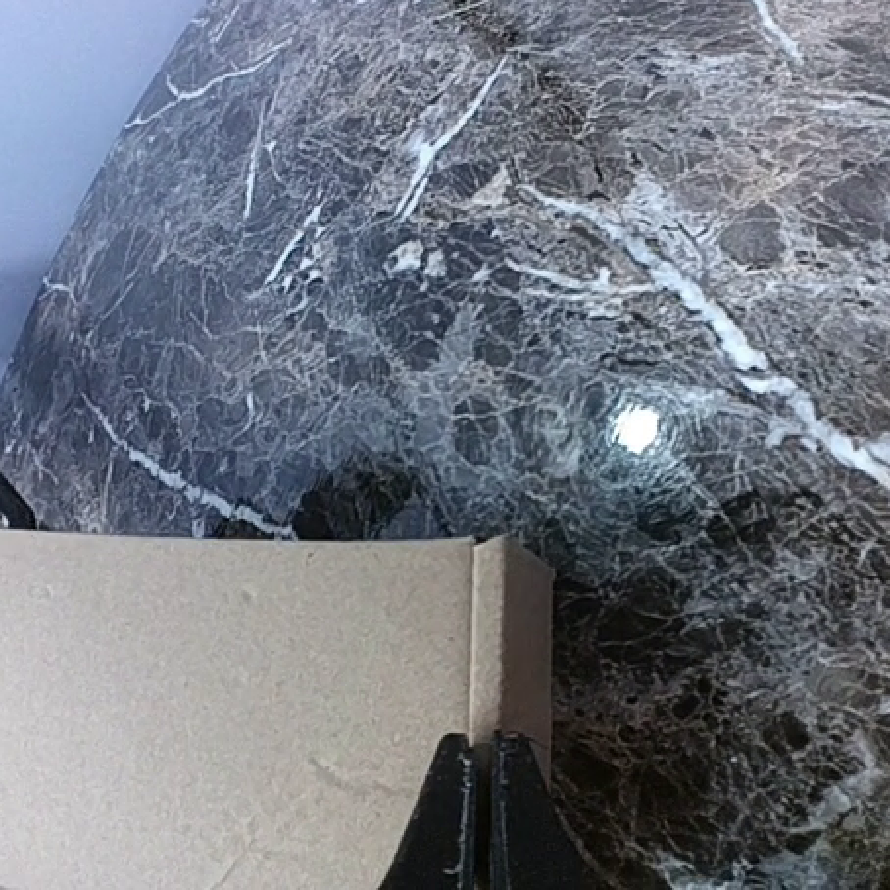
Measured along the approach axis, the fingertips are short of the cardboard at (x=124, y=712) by 0.013 m.
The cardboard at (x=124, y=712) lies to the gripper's left.
